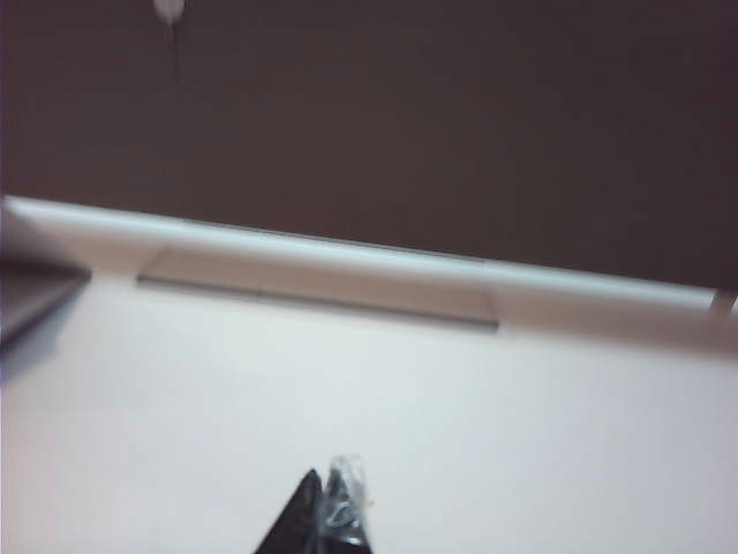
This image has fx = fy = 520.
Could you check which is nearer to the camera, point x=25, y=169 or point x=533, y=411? point x=533, y=411
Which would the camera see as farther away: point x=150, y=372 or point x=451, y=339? point x=451, y=339
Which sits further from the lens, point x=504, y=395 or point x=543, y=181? point x=543, y=181
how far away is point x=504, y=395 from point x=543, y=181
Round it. 27 centimeters
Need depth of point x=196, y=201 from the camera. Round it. 61 centimeters
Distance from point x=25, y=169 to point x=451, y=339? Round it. 52 centimeters
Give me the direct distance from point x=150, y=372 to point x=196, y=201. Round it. 27 centimeters
